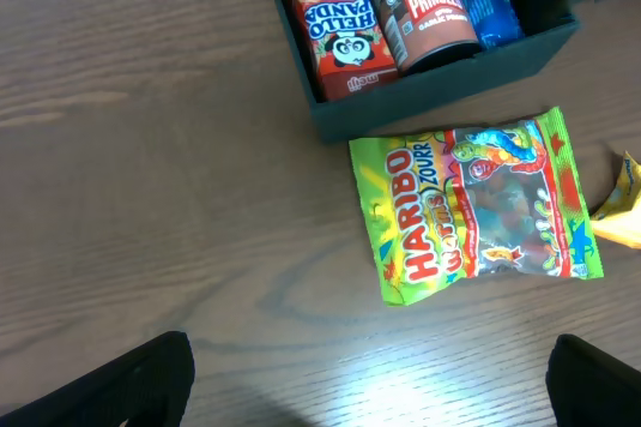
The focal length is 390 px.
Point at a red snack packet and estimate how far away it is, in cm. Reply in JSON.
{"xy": [355, 64], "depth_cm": 29.6}
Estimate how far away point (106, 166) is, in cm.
34.2
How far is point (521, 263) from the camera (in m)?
0.297
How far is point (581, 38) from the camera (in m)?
0.351
